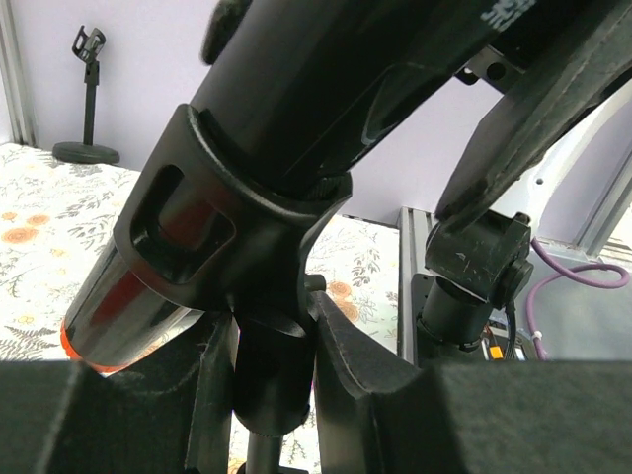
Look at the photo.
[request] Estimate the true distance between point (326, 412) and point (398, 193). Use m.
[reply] 0.673
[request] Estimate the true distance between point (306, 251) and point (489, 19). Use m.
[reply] 0.062
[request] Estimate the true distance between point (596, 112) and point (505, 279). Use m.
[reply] 0.165
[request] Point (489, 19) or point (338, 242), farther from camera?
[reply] point (338, 242)
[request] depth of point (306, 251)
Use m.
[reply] 0.108
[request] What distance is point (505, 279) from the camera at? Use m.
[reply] 0.380
